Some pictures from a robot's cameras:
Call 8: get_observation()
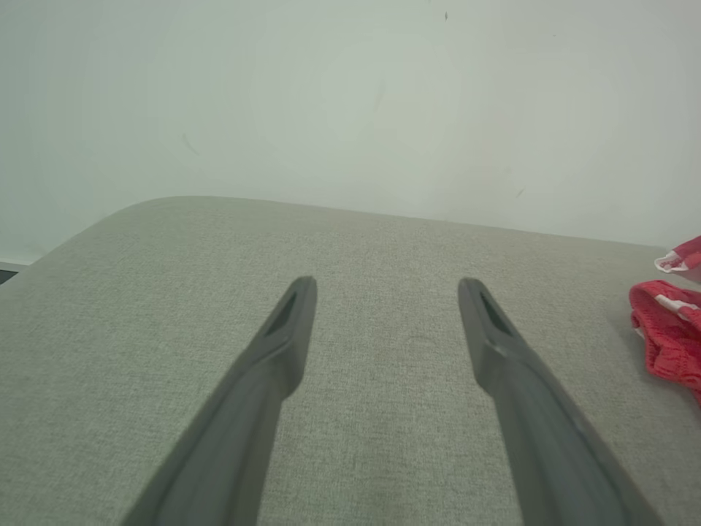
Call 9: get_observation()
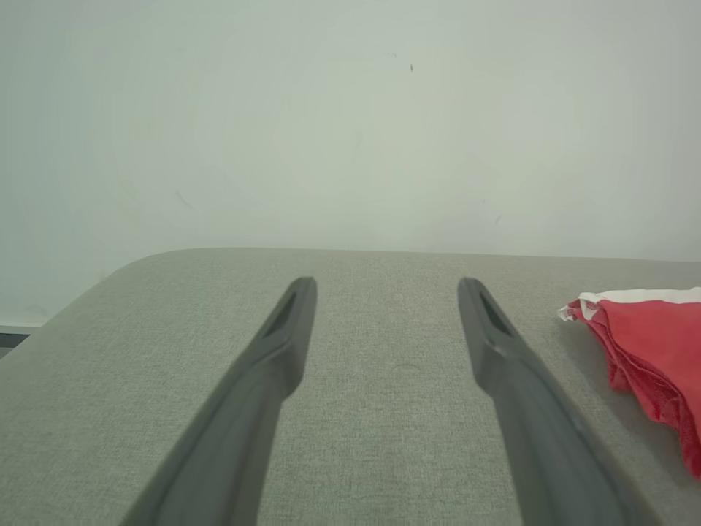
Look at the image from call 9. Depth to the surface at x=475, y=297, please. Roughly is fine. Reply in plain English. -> 0.10 metres from the camera.
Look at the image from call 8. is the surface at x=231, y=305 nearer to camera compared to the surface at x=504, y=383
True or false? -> False.
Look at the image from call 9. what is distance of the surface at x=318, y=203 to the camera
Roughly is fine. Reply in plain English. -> I'd say 0.66 metres.
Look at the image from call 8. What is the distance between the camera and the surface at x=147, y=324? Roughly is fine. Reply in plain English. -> About 0.26 metres from the camera.
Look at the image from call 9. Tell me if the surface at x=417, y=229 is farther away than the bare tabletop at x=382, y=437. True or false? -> True.
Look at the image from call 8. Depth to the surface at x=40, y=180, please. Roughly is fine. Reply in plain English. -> Somewhere near 0.69 metres.
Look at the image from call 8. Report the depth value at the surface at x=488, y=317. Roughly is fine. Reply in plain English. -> 0.09 metres.
